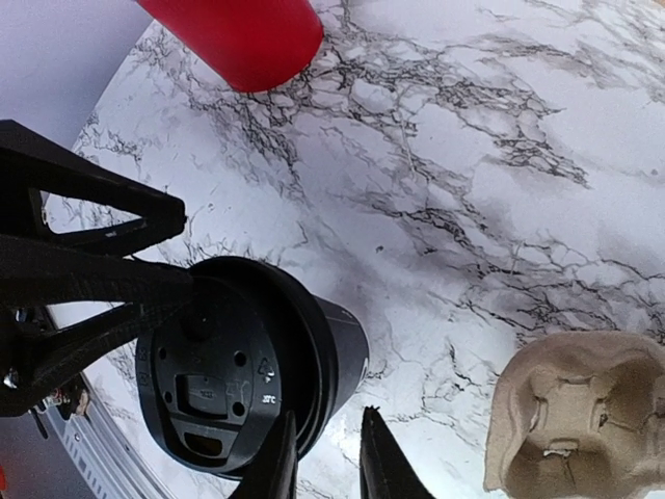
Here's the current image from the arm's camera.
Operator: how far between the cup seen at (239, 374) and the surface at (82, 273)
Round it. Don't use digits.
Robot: six centimetres
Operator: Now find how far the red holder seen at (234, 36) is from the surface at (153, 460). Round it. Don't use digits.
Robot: thirty-six centimetres
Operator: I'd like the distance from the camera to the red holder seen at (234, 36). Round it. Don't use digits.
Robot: twenty-two centimetres
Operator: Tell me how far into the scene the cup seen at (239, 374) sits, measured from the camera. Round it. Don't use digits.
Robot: eleven centimetres
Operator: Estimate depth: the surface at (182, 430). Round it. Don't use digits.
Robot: eleven centimetres
